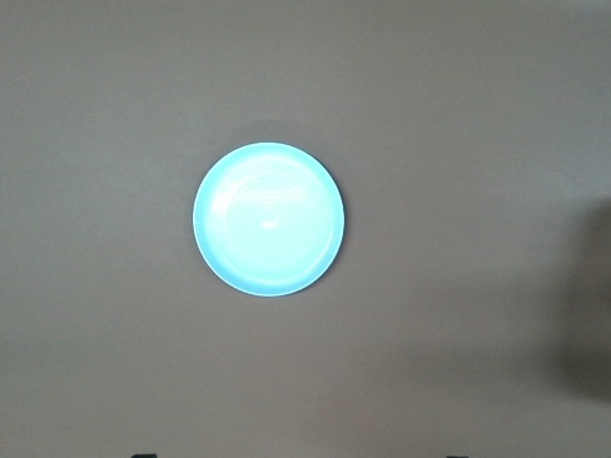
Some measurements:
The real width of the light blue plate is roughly 18.4 centimeters.
